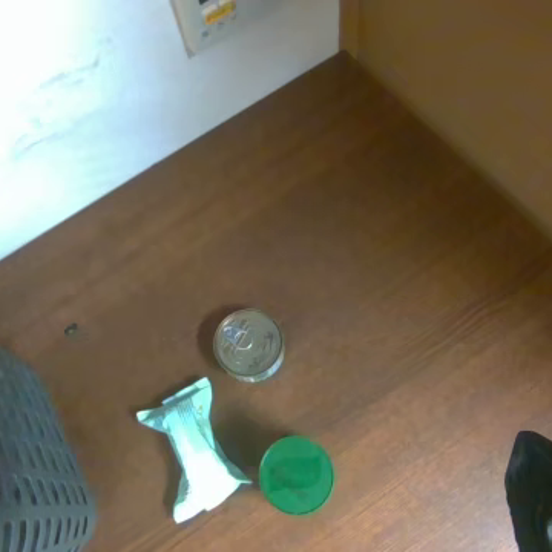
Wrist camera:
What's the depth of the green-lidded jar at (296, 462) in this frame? Approx. 17.2 in.
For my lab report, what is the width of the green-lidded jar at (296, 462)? Approx. 2.5 in.
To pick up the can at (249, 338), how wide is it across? Approx. 3.1 in.
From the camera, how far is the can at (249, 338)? Approx. 21.3 in.
